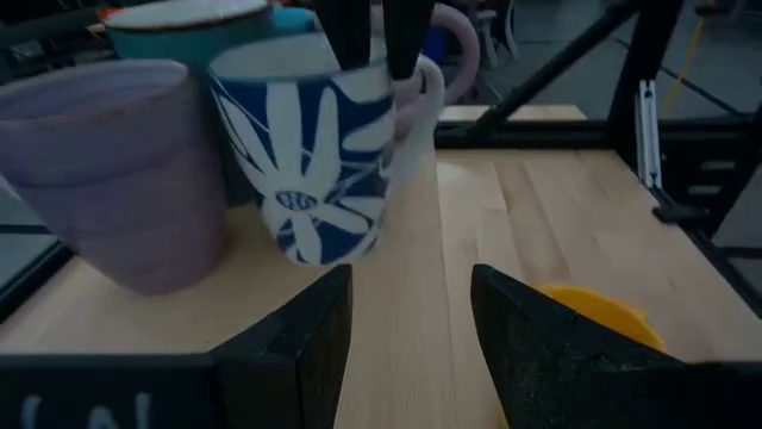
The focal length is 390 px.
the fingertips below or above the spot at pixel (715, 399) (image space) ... Above.
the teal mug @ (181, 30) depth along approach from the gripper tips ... 11.5 centimeters.
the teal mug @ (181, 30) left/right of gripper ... Left.
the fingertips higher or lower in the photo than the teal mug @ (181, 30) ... Lower.
